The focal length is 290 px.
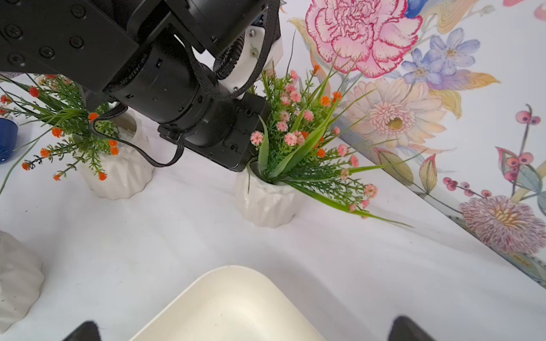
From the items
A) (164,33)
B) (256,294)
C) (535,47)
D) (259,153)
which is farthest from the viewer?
(535,47)

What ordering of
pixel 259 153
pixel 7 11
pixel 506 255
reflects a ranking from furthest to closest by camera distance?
pixel 506 255, pixel 259 153, pixel 7 11

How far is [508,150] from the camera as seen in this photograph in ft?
1.20

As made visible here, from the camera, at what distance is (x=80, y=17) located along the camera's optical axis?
117 mm

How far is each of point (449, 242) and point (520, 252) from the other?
0.09 meters

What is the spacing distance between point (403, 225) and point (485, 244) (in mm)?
125

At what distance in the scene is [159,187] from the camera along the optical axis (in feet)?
1.27

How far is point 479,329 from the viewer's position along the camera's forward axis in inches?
13.87

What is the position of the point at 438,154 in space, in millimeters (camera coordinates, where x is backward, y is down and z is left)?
(-421, -20, -222)

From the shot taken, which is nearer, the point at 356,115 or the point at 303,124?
the point at 303,124

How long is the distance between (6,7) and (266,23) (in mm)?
126

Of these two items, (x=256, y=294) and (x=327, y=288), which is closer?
(x=256, y=294)

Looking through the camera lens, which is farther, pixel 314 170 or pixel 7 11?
pixel 314 170

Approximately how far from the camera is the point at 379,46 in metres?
0.41

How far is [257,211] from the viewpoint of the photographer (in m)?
0.35

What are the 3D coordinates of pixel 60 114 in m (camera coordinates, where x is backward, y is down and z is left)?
(-0.252, -0.050, 0.204)

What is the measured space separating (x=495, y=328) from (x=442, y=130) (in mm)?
225

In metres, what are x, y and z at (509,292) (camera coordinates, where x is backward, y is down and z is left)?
(-0.386, 0.141, -0.286)

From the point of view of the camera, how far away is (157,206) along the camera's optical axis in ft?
1.21

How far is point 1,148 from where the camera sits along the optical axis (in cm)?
34.2

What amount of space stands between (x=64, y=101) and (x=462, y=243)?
0.51m

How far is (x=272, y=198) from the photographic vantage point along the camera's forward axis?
315 mm

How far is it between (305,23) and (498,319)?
443 mm
